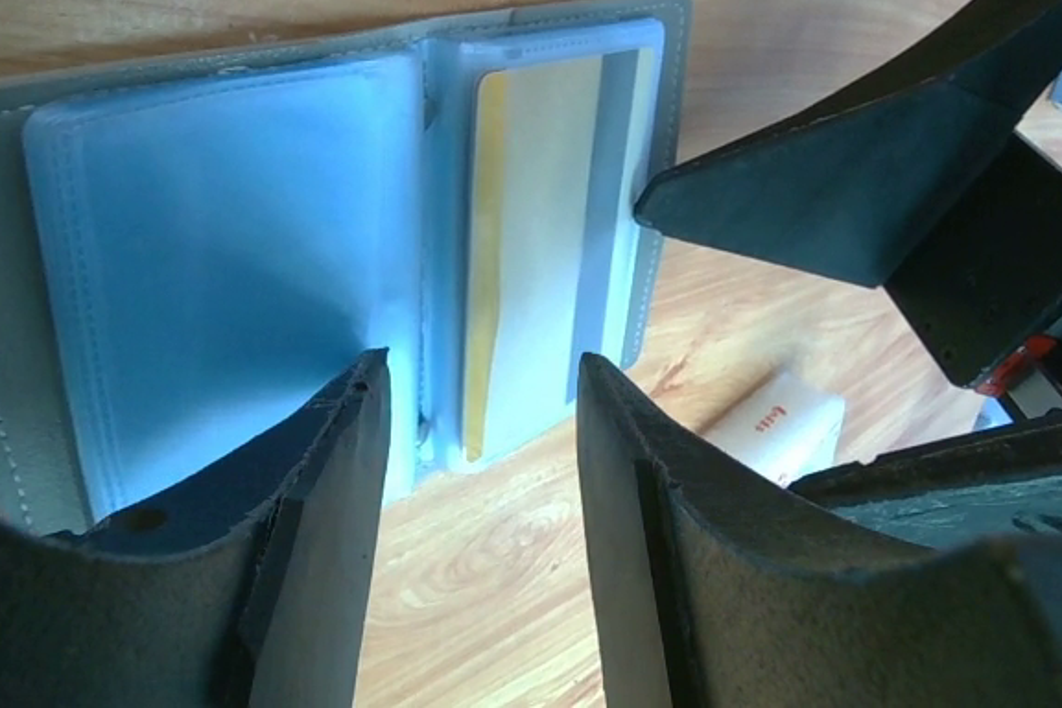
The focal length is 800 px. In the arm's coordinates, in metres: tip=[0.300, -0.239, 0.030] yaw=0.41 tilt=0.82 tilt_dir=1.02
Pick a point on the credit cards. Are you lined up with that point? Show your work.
Credit cards: at (550, 220)
Going straight down, the gripper lands at: (428, 333)
Error right in the image ≈ 0.030 m
Error up in the image ≈ 0.018 m
Image right, in the arm's axes = (cos(yaw), sin(yaw)) = (cos(0.41), sin(0.41)) = (0.917, 0.399)
Image up, in the arm's axes = (-sin(yaw), cos(yaw)) = (-0.399, 0.917)
Move = error right × image right + error up × image up = 0.030 × (0.917, 0.399) + 0.018 × (-0.399, 0.917) = (0.020, 0.028) m
Target = tip + move = (0.300, -0.239) + (0.020, 0.028) = (0.320, -0.211) m
Distance to move = √(0.020² + 0.028²) = 0.034 m
Lined up (within 0.02 m)? 0.034 ≥ 0.02, so no
